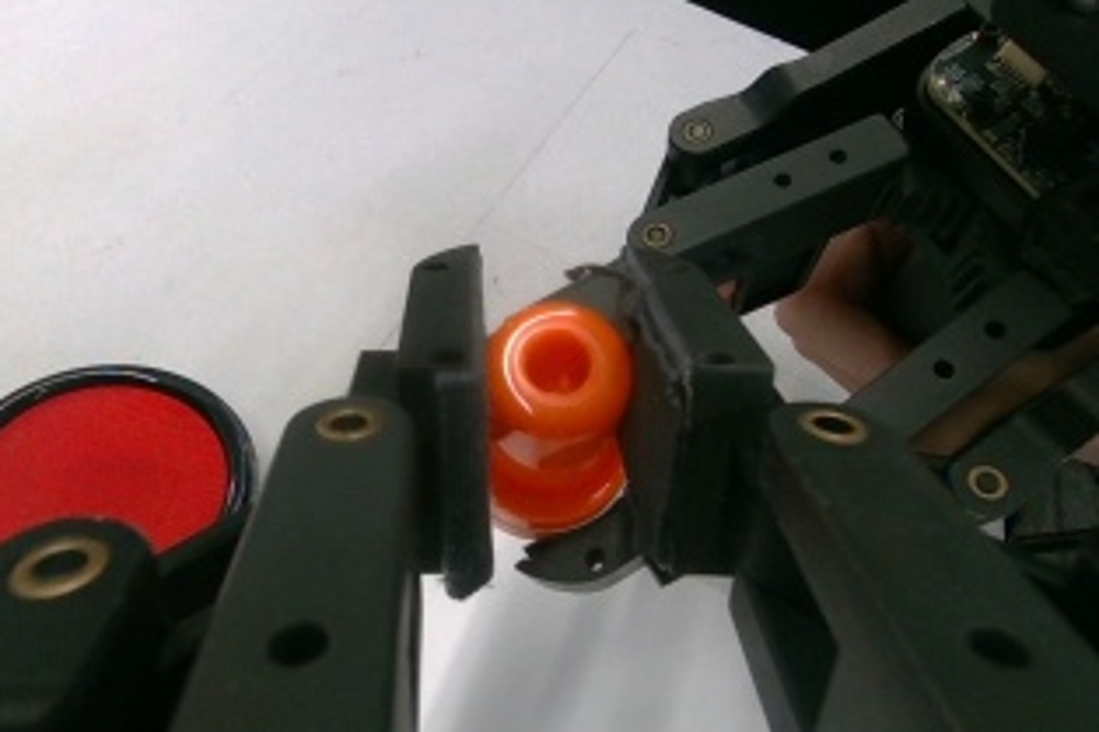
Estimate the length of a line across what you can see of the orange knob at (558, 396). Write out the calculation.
Physical size: about 3.1 cm
Endpoints: (558, 302), (558, 530)
Apparent size = 530 - 302 = 228 px
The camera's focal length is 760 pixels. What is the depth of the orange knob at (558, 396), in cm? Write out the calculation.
Distance from the camera = focal length * physical size / apparent size = 760 * 3.1 / 228 = 10.3 cm
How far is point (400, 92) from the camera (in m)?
0.311
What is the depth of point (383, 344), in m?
0.230
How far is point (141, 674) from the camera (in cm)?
5.9
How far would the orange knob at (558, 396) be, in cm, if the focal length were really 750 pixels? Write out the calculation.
Distance from the camera = focal length * physical size / apparent size = 750 * 3.1 / 228 = 10.2 cm
